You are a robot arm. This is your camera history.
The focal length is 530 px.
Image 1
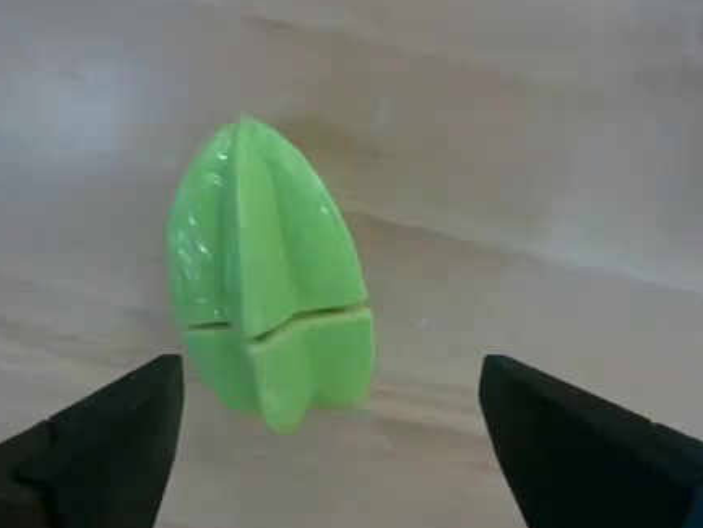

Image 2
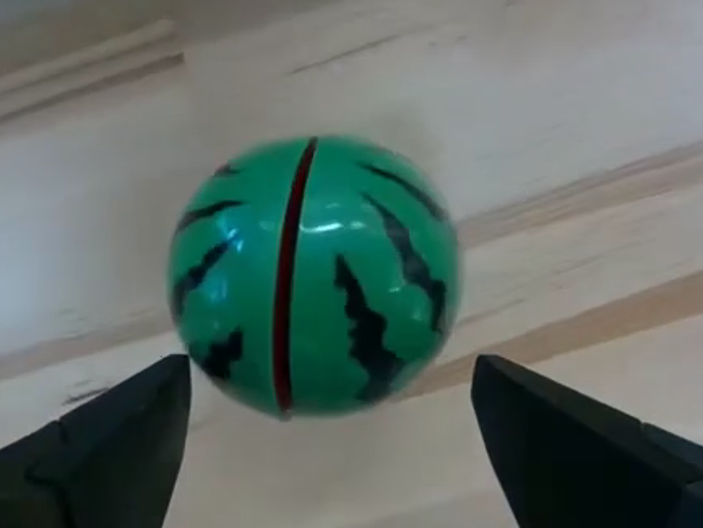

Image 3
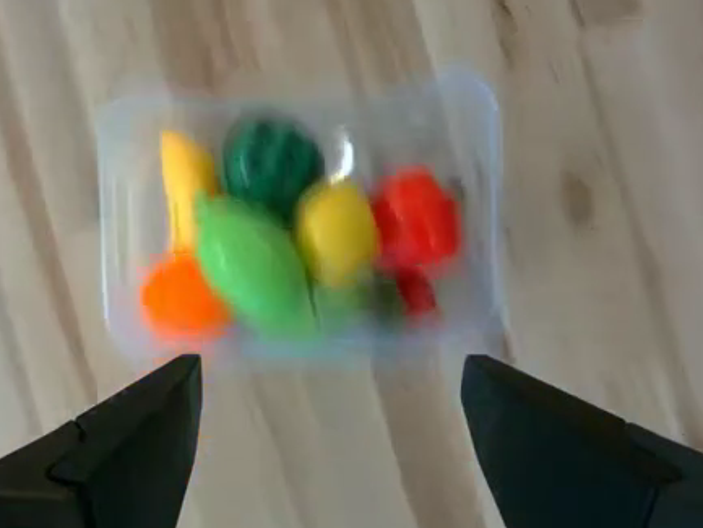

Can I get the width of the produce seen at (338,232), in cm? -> 4.0 centimetres.
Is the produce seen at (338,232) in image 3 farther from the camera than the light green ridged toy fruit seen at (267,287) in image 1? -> Yep.
